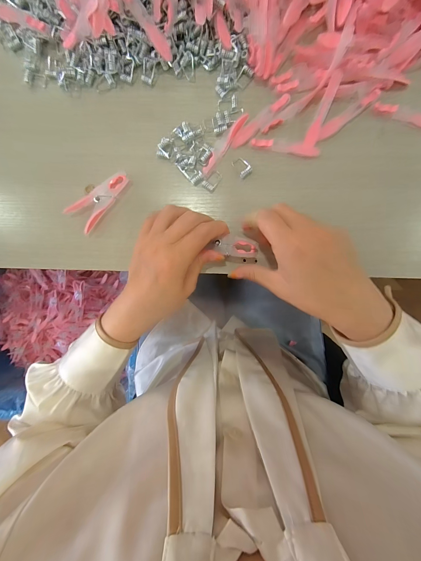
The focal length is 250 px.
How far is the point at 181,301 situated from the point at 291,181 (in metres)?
0.188

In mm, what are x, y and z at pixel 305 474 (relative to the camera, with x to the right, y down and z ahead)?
(68, 139, 176)

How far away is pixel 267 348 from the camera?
0.347 meters

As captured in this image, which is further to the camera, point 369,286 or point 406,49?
point 406,49

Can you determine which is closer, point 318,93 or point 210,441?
point 210,441

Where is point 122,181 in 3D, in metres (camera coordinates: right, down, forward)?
(-0.101, -0.113, 0.282)

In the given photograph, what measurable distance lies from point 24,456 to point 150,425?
118 mm

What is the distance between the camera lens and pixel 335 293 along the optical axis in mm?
211

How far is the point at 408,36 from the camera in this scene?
0.250 meters

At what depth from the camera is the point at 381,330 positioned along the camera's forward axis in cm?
21.3

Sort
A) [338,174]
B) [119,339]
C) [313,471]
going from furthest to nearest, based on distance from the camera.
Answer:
[338,174]
[119,339]
[313,471]

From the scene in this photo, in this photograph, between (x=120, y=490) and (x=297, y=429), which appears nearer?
(x=120, y=490)

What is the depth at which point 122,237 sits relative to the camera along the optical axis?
0.960 feet

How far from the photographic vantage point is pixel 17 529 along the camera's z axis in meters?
0.163

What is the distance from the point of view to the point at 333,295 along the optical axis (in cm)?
21.2

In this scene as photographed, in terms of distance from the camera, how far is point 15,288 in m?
0.763

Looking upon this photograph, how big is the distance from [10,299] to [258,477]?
2.975 feet

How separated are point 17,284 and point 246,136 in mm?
823

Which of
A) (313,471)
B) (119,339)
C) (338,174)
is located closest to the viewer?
(313,471)

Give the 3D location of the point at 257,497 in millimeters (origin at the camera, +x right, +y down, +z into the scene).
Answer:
(34, 154, 175)

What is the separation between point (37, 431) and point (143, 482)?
0.144 m

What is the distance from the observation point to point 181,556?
13.6 centimetres

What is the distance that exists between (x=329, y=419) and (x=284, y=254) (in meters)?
0.163
